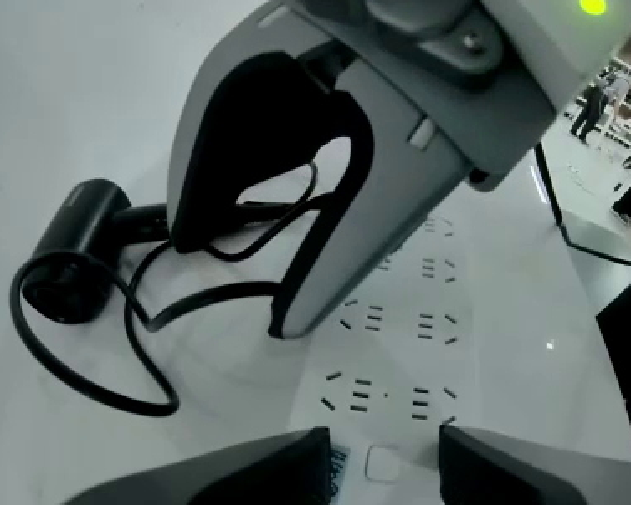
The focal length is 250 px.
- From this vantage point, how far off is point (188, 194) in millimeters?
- 99 millimeters.
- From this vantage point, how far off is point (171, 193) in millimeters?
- 102 millimeters.
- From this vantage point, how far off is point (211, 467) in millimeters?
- 54 millimeters.
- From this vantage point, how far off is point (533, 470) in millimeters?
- 31 millimeters.
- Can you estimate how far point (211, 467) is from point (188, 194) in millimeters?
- 92 millimeters.
